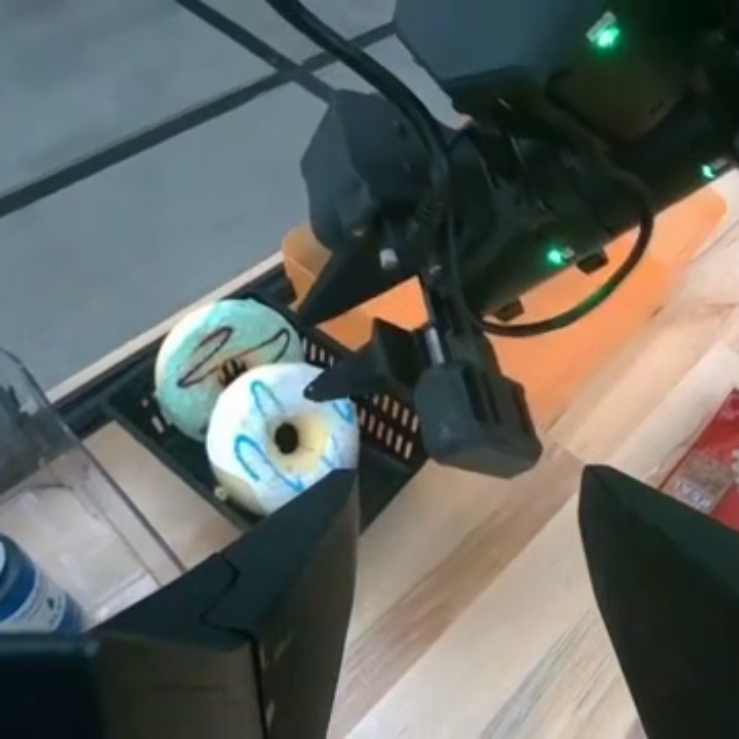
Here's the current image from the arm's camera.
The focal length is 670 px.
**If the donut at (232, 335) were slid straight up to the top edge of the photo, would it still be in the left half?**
yes

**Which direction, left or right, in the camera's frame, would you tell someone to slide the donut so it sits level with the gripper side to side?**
right

